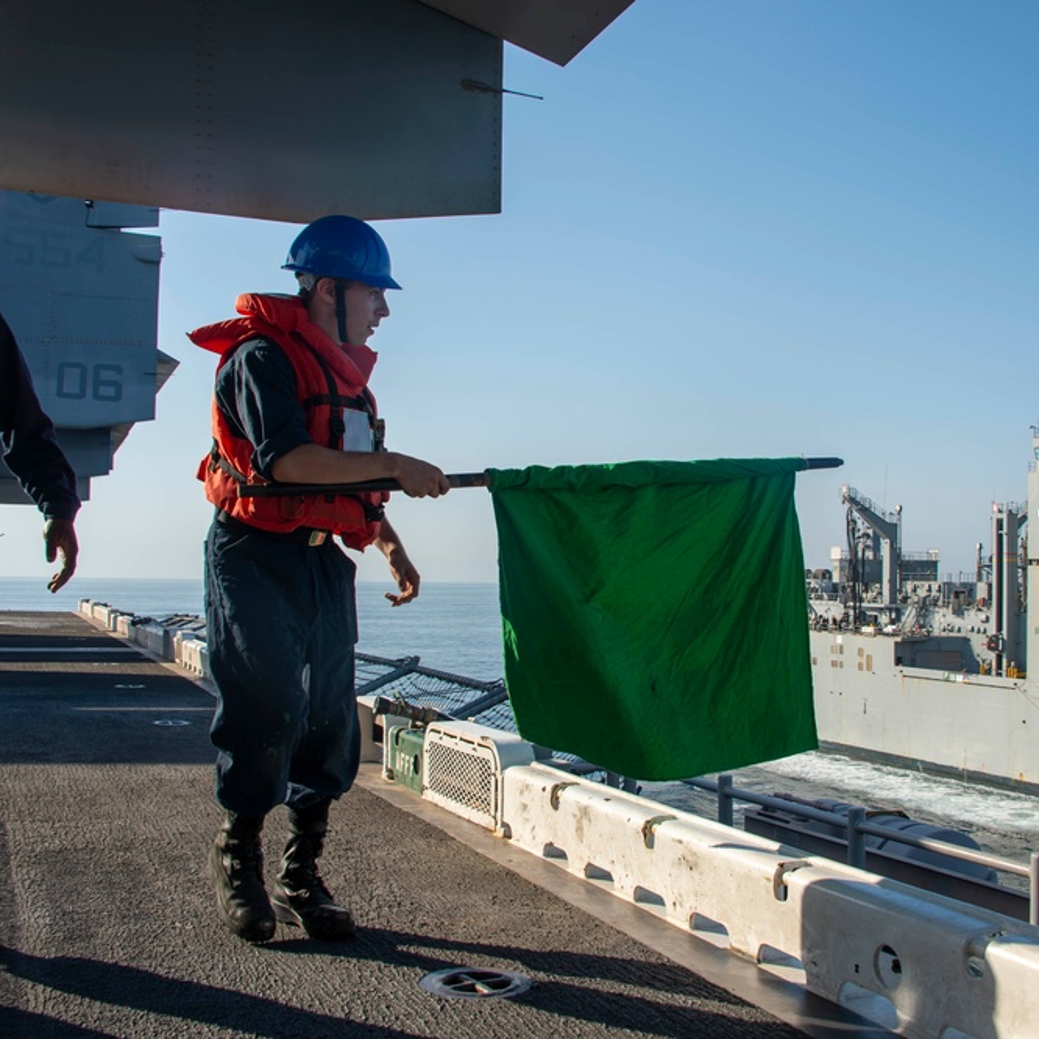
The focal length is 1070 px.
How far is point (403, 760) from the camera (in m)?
5.246
